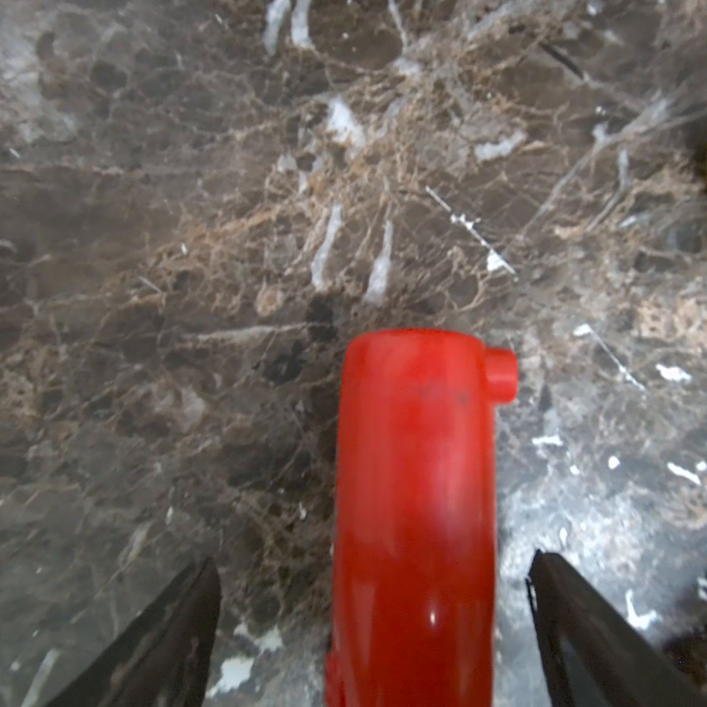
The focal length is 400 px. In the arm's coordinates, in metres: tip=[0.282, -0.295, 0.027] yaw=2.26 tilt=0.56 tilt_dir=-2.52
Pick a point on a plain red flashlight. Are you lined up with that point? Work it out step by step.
Plain red flashlight: pixel (416, 477)
Going straight down, the gripper lands at: (374, 577)
Error right in the image ~ 0.007 m
Error up in the image ~ 0.026 m
Image right, in the arm's axes = (cos(yaw), sin(yaw)) = (cos(2.26), sin(2.26)) = (-0.636, 0.772)
Image up, in the arm's axes = (-sin(yaw), cos(yaw)) = (-0.772, -0.636)
Move = error right * image right + error up * image up = 0.007 * (-0.636, 0.772) + 0.026 * (-0.772, -0.636) = (-0.025, -0.011) m
Goal = tip + move = (0.282, -0.295) + (-0.025, -0.011) = (0.257, -0.306) m
Length of the move = sqrt((-0.025)**2 + (-0.011)**2) = 0.027 m
Lined up (within 0.02 m)? 0.027 >= 0.02, so no
